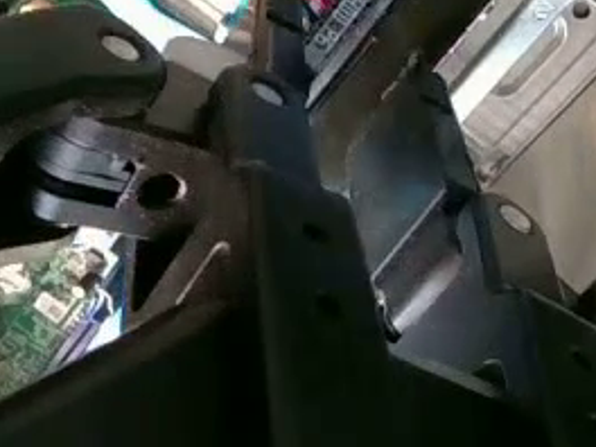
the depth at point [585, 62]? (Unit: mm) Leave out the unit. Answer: 301
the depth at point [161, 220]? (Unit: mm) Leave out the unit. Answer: 111
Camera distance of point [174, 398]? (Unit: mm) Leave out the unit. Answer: 78
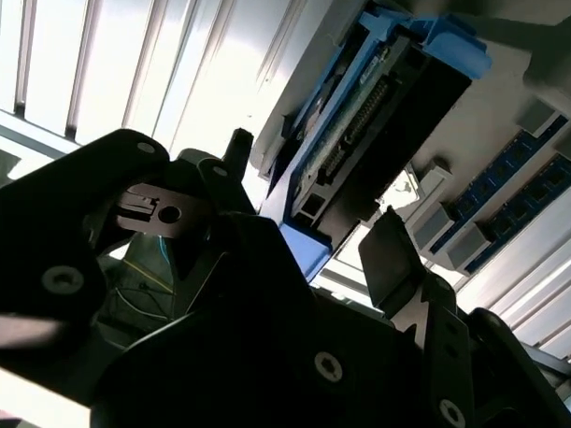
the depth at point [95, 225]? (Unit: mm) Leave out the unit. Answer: 81
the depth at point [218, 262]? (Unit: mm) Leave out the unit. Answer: 92
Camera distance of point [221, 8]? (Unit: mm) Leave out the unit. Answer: 237
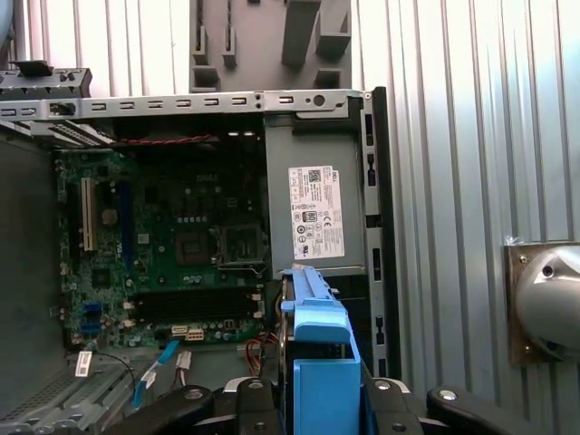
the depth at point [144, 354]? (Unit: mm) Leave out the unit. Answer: 431
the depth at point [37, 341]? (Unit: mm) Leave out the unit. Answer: 381
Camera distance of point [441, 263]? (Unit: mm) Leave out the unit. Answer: 472
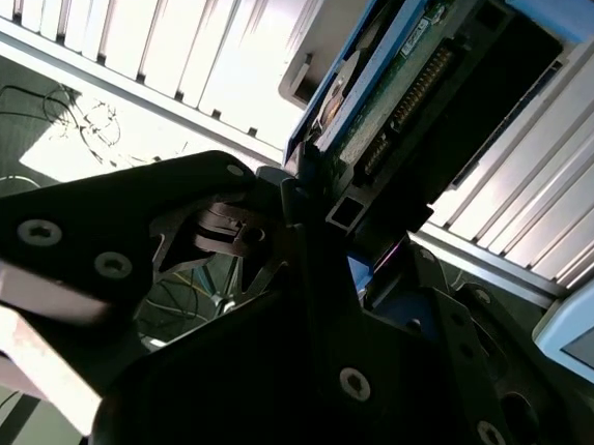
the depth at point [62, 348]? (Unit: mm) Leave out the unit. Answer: 65
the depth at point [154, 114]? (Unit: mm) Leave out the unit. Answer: 417
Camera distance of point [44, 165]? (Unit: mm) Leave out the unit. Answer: 1439
